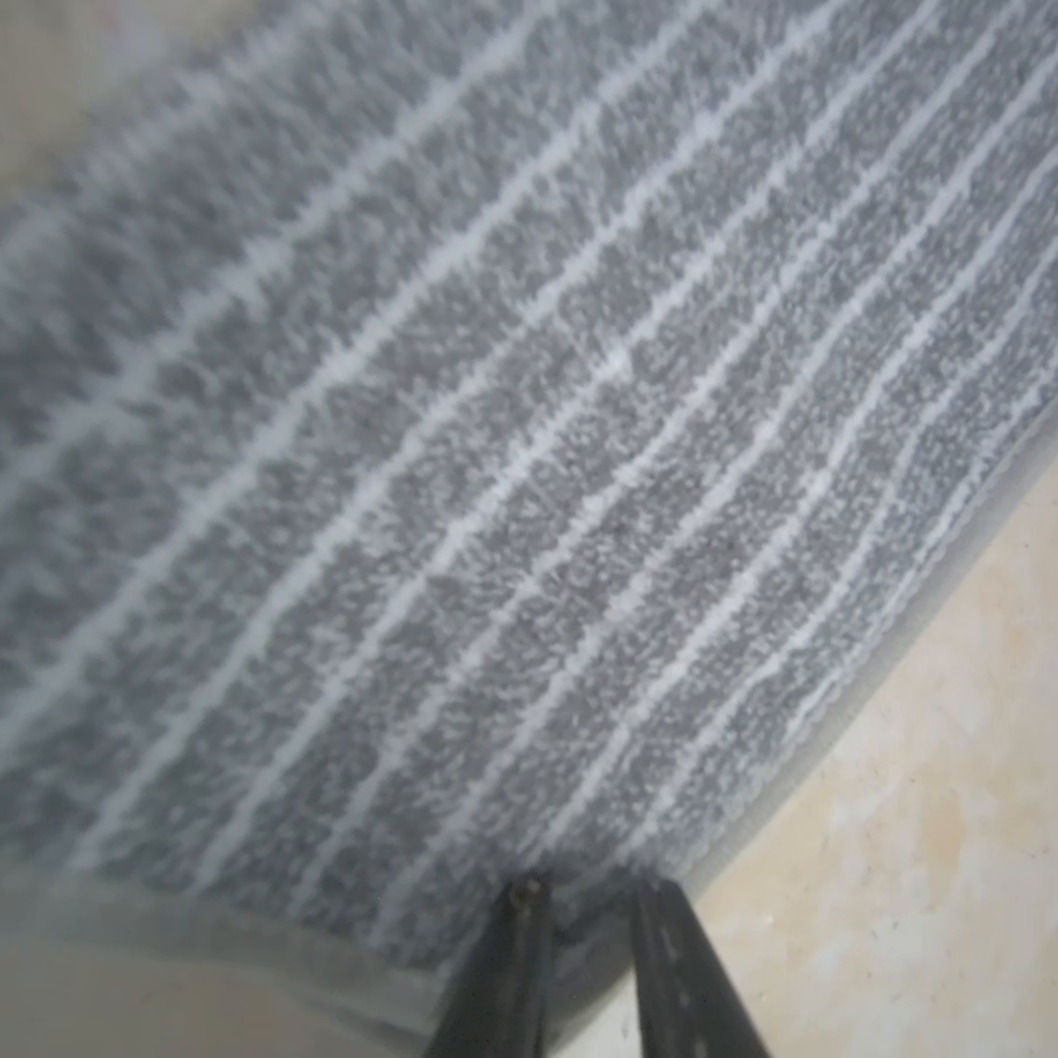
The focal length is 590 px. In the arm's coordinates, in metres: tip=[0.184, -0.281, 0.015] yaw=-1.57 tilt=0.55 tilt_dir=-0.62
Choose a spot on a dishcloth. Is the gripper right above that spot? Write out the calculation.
Dishcloth: at (533, 412)
Where the gripper would land: (566, 881)
Error right in the picture ≈ -0.007 m
Error up in the picture ≈ 0.070 m
Picture right, in the arm's axes = (cos(yaw), sin(yaw)) = (cos(-1.57), sin(-1.57)) = (0.001, -1.000)
Picture up, in the arm's axes = (-sin(yaw), cos(yaw)) = (1.000, 0.001)
Move = error right × picture right + error up × picture up = -0.007 × (0.001, -1.000) + 0.070 × (1.000, 0.001) = (0.070, 0.007) m
Target = tip + move = (0.184, -0.281) + (0.070, 0.007) = (0.254, -0.274) m
Length of the move = √(0.070² + 0.007²) = 0.070 m
Lined up (within 0.02 m)? 0.070 ≥ 0.02, so no
